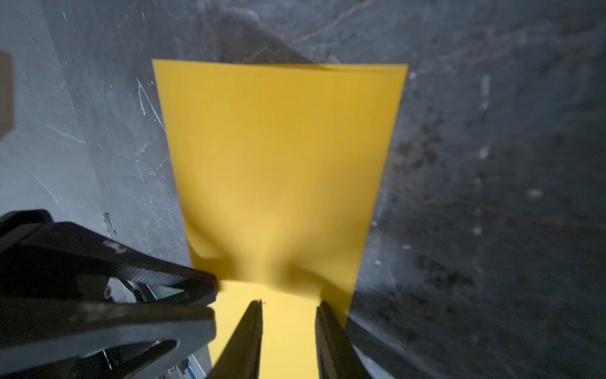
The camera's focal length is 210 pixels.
With pixel (311, 346) set to zero depth, pixel (240, 312) sits at 2.2 centimetres.
Pixel (338, 354) is at a depth of 6.3 centimetres.
Depth-wise, pixel (57, 194) exceeds pixel (279, 101) by 39.2 centimetres.
Measured from the camera, pixel (105, 67) is 19.7 centimetres away.
Pixel (192, 234) appears at a camera distance of 11.4 centimetres.
